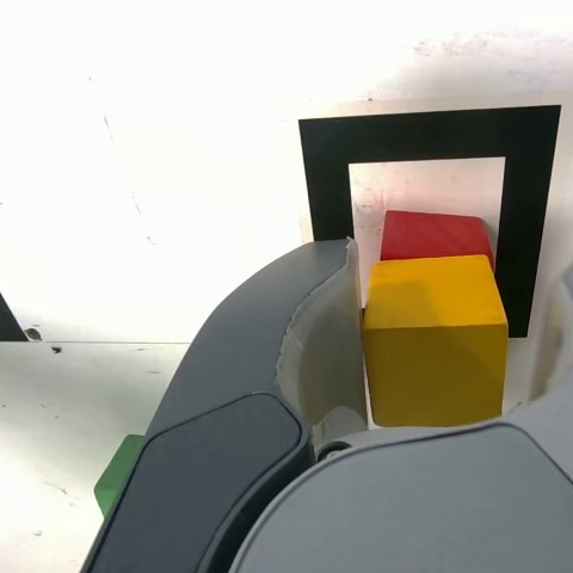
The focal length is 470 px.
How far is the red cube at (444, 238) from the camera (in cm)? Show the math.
Actual size ≈ 4.0 cm
Endpoints: (383, 234), (488, 242)
Apparent size = √((488 − 383)² + (242 − 234)²) = 105 px
Distance = focal length × actual size ÷ apparent size = 470 × 4.0 ÷ 105 = 17.9 cm
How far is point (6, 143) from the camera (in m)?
0.20
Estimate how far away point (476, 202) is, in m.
0.19
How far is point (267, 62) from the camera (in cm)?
17.0
